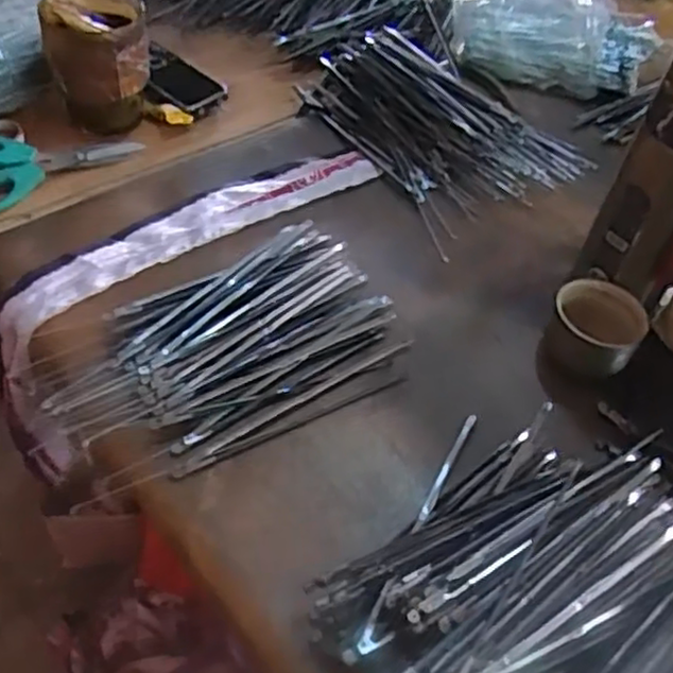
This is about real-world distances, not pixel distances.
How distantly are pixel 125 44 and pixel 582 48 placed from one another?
469 millimetres

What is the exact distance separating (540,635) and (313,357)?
0.765 ft

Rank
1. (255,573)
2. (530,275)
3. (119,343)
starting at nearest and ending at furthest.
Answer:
(255,573) < (119,343) < (530,275)

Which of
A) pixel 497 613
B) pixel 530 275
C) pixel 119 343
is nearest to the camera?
pixel 497 613

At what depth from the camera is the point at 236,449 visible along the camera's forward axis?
48.3 centimetres

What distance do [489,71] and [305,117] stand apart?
22.0cm

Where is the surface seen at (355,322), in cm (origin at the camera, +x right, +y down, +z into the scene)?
(1.4, -1.1, 55.7)

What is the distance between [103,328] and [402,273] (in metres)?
0.233

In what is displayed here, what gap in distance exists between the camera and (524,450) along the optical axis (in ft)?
1.601

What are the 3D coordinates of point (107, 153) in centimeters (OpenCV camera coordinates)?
(-20.9, -16.7, 67.5)

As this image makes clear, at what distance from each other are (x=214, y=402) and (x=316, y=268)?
146mm

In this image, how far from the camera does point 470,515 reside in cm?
44.8

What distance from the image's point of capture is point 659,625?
40.1 cm

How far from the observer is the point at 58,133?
2.254 ft

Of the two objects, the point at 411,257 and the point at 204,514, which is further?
the point at 411,257

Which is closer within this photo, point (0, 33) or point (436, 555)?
point (436, 555)

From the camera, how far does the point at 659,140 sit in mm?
489

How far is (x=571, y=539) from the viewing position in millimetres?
430

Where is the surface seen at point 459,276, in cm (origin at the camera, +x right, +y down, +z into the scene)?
(9.9, -4.9, 60.6)

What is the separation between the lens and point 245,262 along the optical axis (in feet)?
1.898

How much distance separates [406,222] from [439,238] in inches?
1.29

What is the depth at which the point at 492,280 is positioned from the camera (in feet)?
1.978
